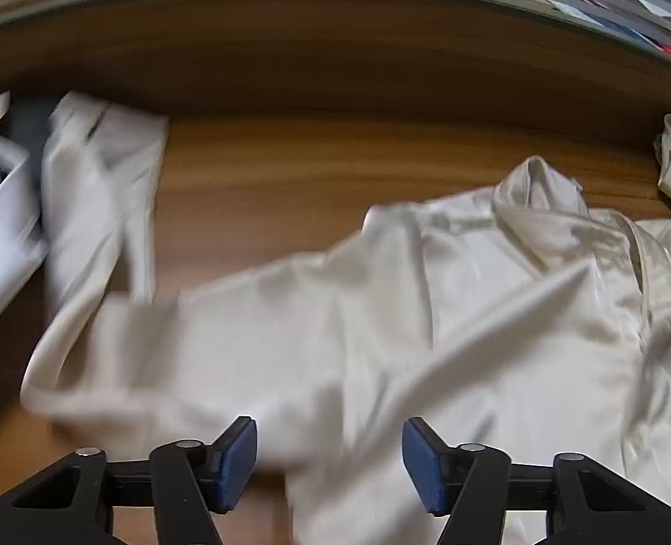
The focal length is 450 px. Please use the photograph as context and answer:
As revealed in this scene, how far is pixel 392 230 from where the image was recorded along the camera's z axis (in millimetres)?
290

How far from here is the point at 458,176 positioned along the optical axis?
34.5cm

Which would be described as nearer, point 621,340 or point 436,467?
point 436,467

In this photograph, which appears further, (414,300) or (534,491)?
(414,300)

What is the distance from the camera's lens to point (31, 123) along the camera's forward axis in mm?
274

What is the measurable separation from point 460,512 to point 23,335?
26.0 cm

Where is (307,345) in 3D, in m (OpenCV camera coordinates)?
(-0.015, 0.038, 0.235)

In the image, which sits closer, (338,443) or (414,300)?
(338,443)

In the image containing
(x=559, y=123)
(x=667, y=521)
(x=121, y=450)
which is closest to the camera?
(x=667, y=521)

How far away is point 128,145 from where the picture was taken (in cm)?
31.1

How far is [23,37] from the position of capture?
0.894ft

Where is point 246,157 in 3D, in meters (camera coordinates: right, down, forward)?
(-0.066, -0.087, 0.331)

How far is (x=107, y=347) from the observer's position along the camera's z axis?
22.2cm

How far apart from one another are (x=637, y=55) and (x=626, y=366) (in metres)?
0.332

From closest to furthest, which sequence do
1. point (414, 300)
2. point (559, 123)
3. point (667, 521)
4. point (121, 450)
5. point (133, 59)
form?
point (667, 521), point (121, 450), point (414, 300), point (133, 59), point (559, 123)

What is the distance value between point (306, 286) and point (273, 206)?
0.075 m

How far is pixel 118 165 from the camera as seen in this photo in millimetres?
299

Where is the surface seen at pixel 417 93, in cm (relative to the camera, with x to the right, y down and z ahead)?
(7.2, -16.2, 38.4)

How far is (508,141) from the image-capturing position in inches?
15.31

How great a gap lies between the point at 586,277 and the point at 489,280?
8.3cm

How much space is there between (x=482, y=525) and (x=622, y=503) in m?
0.031

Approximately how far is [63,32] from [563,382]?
1.435 feet

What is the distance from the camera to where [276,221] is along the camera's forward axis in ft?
0.962
